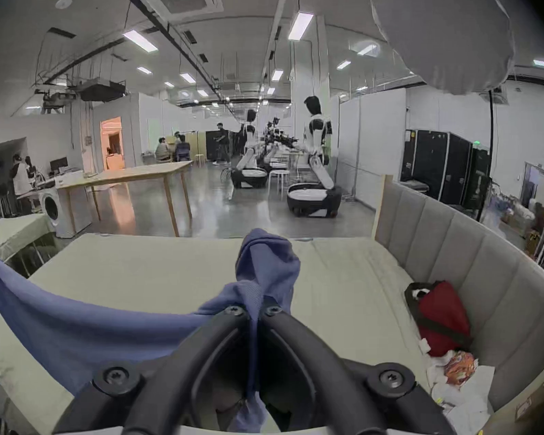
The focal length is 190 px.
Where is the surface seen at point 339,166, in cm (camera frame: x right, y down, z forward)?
(134.1, -99.9, 362.6)

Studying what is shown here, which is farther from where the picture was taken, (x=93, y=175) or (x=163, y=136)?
(x=163, y=136)

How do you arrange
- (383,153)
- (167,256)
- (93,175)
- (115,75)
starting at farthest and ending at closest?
(115,75) → (383,153) → (93,175) → (167,256)

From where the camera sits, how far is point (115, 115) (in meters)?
4.76

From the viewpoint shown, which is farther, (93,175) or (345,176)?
(345,176)

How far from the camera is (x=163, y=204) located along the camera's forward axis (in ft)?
10.14

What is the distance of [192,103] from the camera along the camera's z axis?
246.50 inches

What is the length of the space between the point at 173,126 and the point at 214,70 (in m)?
2.92

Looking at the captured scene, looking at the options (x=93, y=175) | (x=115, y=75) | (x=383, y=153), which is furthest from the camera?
(x=115, y=75)

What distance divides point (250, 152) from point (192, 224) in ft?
6.36

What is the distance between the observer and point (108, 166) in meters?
5.48

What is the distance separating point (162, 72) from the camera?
5190 mm

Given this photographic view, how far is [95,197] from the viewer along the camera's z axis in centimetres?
203.3

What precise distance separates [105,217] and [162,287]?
295.2 cm

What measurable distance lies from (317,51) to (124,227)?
645.3 cm

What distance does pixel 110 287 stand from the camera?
0.59 meters

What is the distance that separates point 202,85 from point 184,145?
3.02 metres

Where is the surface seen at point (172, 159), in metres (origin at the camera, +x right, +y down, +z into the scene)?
(-3.336, -1.973, 5.775)

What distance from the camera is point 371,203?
9.017 ft

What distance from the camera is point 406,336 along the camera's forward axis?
1.480 feet

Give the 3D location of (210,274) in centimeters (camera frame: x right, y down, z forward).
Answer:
(-25.5, 24.0, 75.8)

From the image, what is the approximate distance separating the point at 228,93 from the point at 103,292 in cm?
850.7

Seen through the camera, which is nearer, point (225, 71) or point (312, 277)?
point (312, 277)
